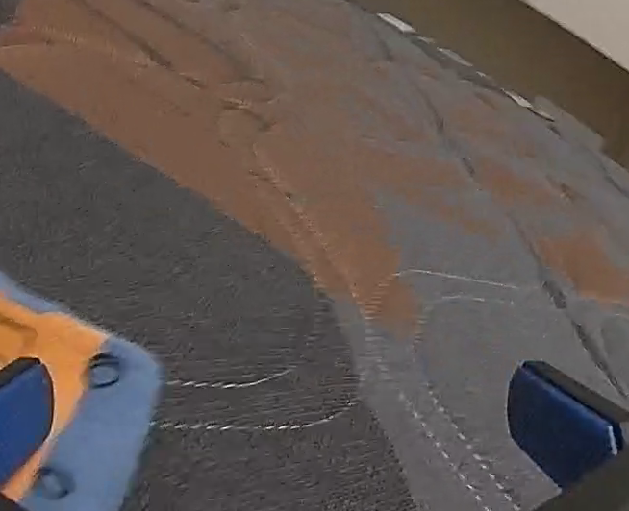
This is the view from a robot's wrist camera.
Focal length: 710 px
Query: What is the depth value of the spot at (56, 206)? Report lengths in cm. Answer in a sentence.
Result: From the viewpoint of this photo, the spot at (56, 206) is 24.2 cm away.
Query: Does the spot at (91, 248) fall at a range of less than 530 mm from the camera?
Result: yes
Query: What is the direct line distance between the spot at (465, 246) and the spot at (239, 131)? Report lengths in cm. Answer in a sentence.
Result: distance from the spot at (465, 246) to the spot at (239, 131) is roughly 15.2 cm
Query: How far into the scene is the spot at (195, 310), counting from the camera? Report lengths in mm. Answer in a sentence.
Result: In camera coordinates, the spot at (195, 310) has a depth of 238 mm.
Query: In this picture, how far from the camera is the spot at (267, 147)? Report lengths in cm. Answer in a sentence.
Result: The distance between the lens and the spot at (267, 147) is 39.4 cm.
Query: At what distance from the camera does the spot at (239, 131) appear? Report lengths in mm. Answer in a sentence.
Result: The spot at (239, 131) is at a depth of 389 mm.
